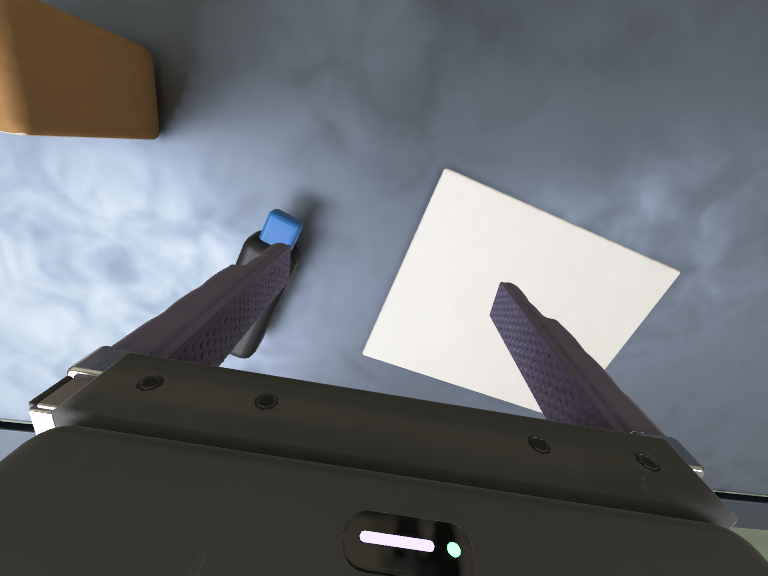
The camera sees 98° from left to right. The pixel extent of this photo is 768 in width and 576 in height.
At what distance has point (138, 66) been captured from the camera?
0.839 feet

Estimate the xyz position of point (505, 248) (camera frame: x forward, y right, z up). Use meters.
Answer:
(0.339, 0.123, 0.040)

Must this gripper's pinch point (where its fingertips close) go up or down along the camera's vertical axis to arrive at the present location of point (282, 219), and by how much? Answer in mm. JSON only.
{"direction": "up", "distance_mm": 56}

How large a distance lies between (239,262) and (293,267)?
0.047 meters

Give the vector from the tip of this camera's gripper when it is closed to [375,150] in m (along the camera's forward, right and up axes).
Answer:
(0.098, -0.014, 0.122)

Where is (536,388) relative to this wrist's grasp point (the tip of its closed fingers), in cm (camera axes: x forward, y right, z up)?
(-6.5, 5.9, -4.7)

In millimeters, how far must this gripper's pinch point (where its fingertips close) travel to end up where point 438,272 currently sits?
149

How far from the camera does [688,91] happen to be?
0.294 metres

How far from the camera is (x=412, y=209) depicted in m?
0.328

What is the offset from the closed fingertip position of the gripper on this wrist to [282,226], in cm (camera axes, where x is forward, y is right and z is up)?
(8.6, -9.5, 5.0)

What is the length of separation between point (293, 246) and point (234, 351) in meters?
0.123

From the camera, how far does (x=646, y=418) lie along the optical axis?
10.4 centimetres

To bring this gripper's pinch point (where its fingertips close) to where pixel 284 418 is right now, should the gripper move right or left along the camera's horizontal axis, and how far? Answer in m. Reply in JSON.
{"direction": "left", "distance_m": 0.026}

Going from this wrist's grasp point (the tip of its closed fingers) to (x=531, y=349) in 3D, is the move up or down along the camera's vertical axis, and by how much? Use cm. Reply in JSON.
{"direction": "down", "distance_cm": 3.2}

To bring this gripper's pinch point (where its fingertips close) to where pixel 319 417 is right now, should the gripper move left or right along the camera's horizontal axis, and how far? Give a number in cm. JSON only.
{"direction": "left", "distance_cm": 1.9}

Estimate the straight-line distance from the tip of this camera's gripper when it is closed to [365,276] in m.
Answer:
0.148

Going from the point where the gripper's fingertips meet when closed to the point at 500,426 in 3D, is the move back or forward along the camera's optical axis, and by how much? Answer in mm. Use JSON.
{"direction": "back", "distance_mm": 134}

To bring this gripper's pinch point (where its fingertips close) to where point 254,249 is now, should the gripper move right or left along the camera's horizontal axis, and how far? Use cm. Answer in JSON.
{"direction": "left", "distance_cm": 12.0}

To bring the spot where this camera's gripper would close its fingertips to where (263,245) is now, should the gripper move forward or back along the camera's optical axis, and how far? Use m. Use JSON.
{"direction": "forward", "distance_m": 0.089}

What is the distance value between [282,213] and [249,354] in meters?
0.148
